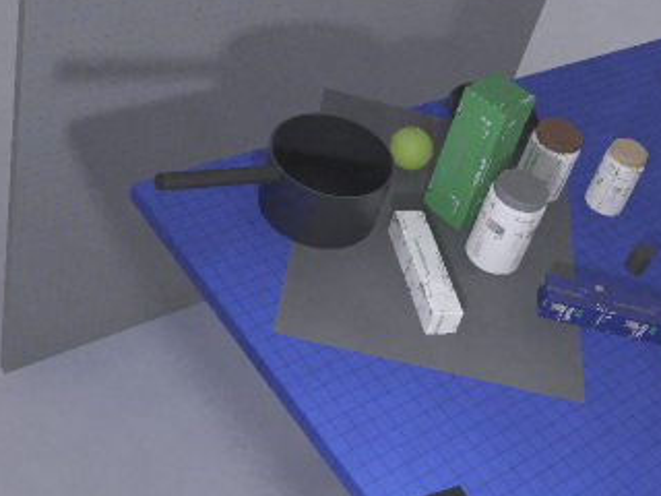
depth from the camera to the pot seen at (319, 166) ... 1.55 m
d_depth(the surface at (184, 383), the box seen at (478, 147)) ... 0.75 m
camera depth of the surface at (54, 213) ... 1.88 m
